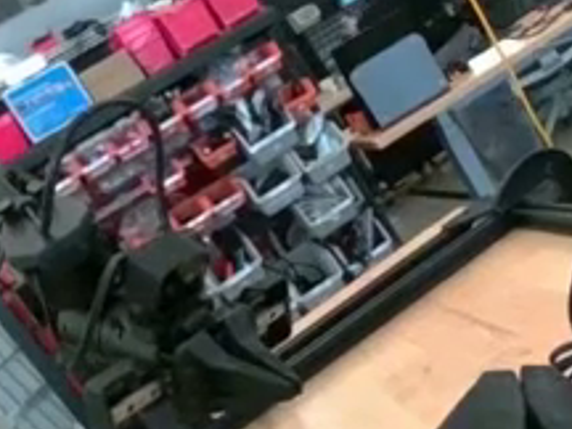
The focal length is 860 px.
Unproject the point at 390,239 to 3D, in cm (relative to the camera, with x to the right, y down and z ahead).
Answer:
(30.7, 7.3, 246.1)

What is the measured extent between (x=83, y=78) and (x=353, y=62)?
2.345ft

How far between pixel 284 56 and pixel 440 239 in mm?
1657

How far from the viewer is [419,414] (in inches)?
22.35

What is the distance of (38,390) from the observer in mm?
2788

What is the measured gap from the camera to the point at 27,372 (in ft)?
9.11

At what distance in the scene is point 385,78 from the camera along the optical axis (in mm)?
2427

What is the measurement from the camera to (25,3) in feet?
16.34

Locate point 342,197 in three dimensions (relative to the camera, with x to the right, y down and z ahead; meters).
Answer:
(0.166, -0.046, 2.401)

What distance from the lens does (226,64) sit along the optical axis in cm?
240.0

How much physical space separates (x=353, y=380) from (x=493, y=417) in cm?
63.3

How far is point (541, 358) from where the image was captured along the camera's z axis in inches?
20.95

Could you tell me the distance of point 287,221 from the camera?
2454mm

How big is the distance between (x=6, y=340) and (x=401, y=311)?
2.21 m

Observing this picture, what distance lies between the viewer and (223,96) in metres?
2.37

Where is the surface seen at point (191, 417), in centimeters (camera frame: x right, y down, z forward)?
(-6.2, 14.0, 60.5)
